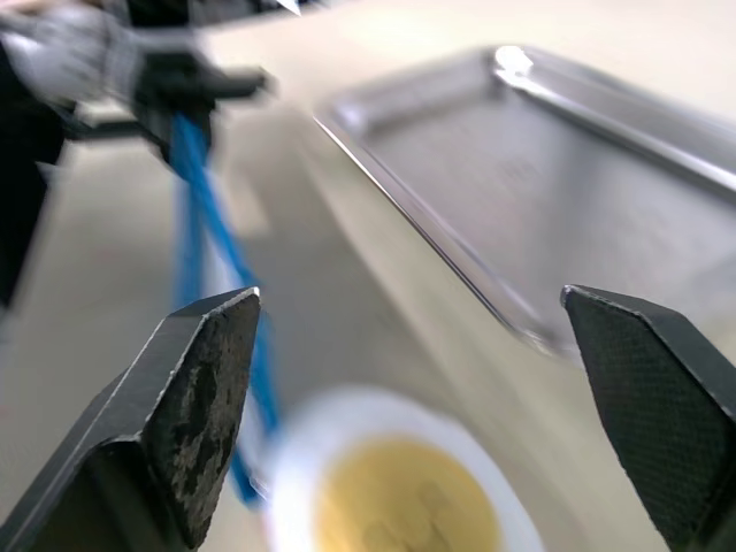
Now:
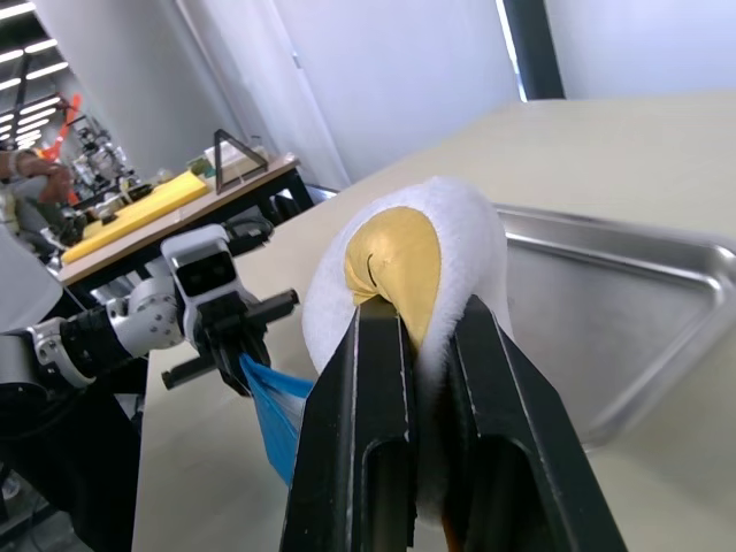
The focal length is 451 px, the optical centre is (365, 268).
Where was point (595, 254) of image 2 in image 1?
[614, 132]
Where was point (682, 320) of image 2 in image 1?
[695, 225]
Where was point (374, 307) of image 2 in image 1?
on the gripper
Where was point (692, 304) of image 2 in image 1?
[712, 211]
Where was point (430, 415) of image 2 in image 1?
on the gripper
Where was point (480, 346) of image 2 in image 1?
on the gripper
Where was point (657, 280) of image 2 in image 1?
[678, 176]
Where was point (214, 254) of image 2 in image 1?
out of view
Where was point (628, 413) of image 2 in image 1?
hidden
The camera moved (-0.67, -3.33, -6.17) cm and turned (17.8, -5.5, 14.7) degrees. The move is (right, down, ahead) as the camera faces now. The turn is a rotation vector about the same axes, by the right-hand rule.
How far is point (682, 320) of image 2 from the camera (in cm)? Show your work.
In image 1: (695, 225)
Lens distortion: too large to triangulate
Depth ≈ 28.7 cm
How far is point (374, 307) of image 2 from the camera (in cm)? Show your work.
In image 1: it moves with the camera, so can't triangulate
Depth ≈ 7.8 cm
